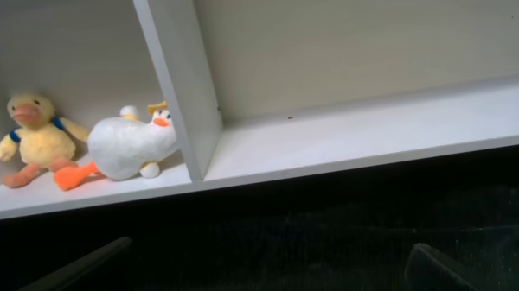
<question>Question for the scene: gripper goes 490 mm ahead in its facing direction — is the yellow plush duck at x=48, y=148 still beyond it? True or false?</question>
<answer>False</answer>
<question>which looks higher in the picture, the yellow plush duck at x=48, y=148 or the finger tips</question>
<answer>The yellow plush duck at x=48, y=148</answer>
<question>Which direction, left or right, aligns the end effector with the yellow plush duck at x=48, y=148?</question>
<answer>Left</answer>
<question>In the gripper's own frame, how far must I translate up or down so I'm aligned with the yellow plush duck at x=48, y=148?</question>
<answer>Down 99 mm</answer>
